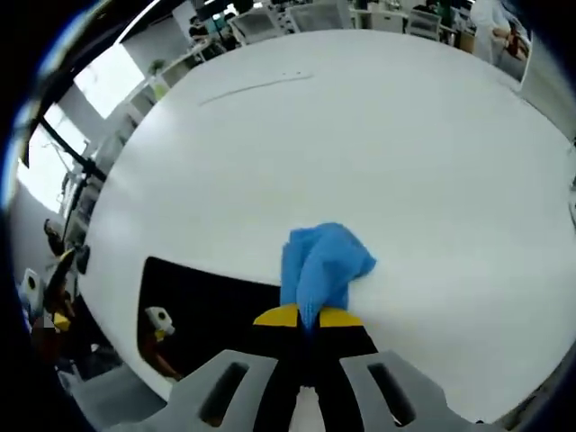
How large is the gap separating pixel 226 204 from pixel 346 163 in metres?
0.141

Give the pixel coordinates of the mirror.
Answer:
(211, 319)

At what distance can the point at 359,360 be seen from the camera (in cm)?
5.2

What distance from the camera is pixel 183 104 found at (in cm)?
41.1

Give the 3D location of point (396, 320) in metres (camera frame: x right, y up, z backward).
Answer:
(0.080, -0.083, -0.125)

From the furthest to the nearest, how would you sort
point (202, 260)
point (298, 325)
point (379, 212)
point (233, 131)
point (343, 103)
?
point (233, 131)
point (343, 103)
point (202, 260)
point (379, 212)
point (298, 325)

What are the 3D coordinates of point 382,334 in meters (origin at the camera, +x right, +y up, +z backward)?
(0.069, -0.093, -0.123)

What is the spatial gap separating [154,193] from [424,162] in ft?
1.320

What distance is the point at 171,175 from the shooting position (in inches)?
10.34

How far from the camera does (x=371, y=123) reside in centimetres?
20.9

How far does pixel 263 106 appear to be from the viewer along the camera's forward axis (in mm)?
275

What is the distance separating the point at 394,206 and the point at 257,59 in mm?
591

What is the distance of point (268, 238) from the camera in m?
0.178

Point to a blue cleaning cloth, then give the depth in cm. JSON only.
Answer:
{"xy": [322, 267], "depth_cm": 10.2}

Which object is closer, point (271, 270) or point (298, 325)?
point (298, 325)

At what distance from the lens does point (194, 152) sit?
0.882 feet

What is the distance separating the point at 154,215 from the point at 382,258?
312 mm

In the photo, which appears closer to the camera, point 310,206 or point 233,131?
point 310,206

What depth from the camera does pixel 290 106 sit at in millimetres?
257
